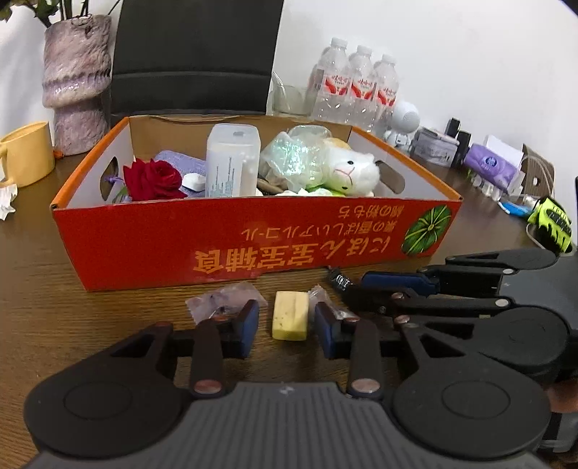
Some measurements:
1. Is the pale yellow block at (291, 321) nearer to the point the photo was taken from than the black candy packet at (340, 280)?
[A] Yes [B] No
[A]
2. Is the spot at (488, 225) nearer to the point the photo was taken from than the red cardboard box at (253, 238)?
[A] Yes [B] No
[B]
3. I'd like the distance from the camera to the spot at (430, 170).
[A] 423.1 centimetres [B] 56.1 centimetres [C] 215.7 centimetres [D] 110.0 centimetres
[B]
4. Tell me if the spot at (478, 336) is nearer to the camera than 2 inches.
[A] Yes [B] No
[B]
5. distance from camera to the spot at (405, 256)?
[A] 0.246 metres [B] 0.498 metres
[A]
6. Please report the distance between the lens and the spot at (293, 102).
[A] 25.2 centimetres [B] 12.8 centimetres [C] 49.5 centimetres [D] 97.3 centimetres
[C]
